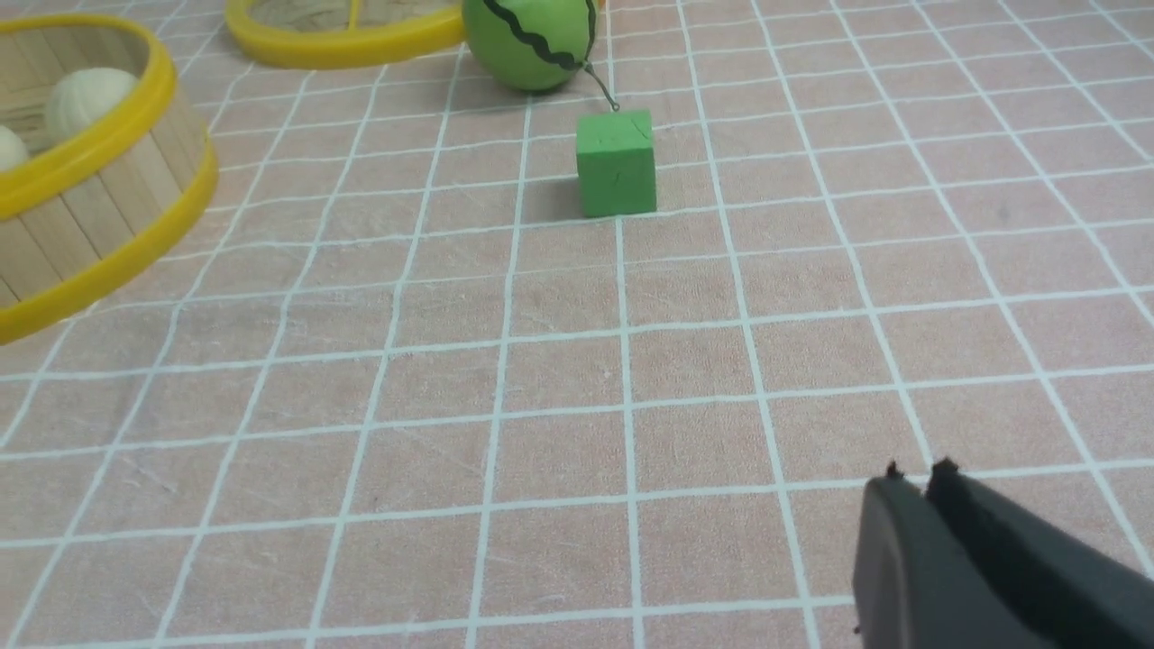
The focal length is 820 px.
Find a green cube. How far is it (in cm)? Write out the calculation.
Position in the image: (615, 133)
Opposite edges: (611, 112), (620, 215)
Span in pixels = √((620 − 611)² + (215 − 112)²) = 103 px
Actual span ≈ 4.8 cm
Depth = focal length × actual span / span in pixels = 820 × 4.8 / 103 = 38.2 cm
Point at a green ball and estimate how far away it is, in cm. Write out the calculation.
Position in the image: (530, 37)
Opposite edges: (469, 45), (591, 45)
Span in pixels = 591 − 469 = 122 px
Actual span ≈ 6.8 cm
Depth = focal length × actual span / span in pixels = 820 × 6.8 / 122 = 45.7 cm
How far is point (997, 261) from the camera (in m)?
0.33
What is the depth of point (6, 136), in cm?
38.8
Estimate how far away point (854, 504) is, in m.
0.26
